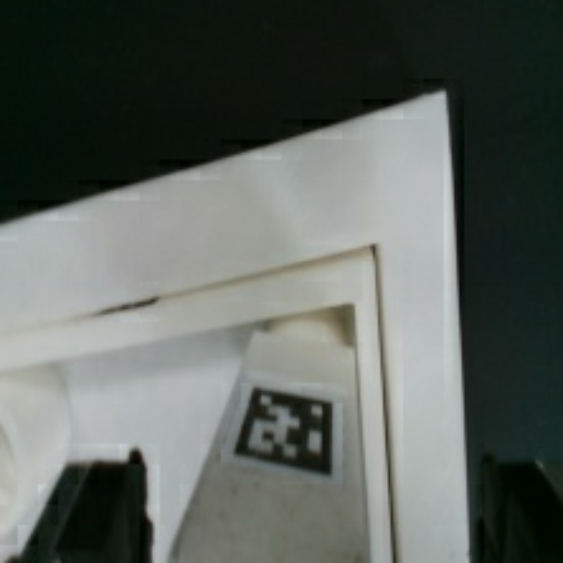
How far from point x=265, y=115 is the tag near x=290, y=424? 0.074 meters
